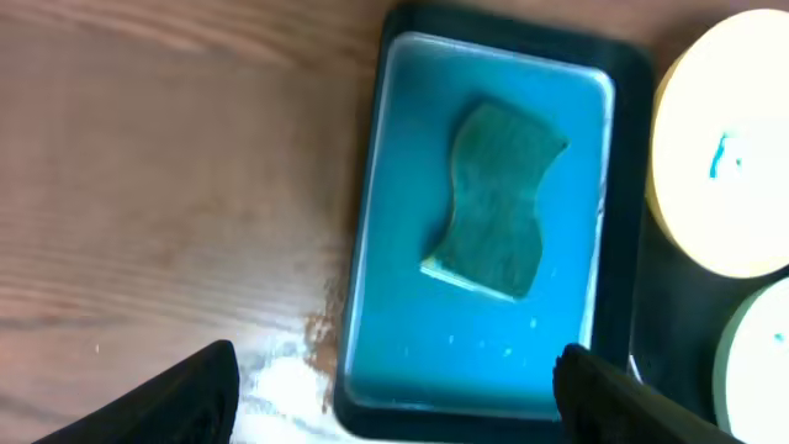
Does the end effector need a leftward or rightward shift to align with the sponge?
right

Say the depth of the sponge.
roughly 0.260m

